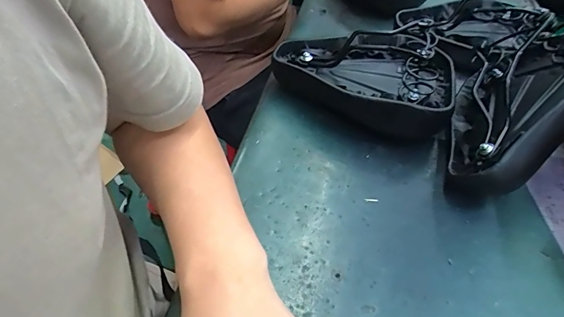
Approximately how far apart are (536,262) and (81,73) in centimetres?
46.6

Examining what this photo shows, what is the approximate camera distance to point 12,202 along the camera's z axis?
0.165 metres

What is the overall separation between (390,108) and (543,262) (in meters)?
0.247

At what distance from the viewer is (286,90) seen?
56.9 centimetres

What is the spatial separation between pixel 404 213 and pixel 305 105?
0.695ft

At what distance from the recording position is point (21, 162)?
0.167 m

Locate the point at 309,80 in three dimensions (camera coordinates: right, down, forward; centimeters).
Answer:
(3.9, -11.0, 53.2)

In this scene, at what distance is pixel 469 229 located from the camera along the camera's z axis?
43.3cm

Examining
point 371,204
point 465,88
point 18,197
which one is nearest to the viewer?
point 18,197

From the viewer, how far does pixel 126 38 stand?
226mm

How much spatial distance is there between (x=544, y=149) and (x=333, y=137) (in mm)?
251

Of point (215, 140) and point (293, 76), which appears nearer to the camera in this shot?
point (215, 140)

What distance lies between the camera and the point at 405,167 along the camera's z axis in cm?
50.1

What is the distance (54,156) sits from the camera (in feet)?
0.602

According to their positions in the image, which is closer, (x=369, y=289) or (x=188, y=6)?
(x=369, y=289)

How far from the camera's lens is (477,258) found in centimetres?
40.4

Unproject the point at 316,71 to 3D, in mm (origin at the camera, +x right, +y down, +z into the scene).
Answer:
(52, -130, 560)

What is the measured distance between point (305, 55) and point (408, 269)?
0.339 meters

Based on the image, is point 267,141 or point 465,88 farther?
point 465,88

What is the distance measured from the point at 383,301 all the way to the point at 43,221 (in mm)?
308

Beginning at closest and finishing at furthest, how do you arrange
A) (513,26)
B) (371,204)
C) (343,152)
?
1. (371,204)
2. (343,152)
3. (513,26)

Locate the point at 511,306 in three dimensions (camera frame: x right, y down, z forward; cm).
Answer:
(23.3, 15.0, 37.4)

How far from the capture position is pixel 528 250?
1.360ft
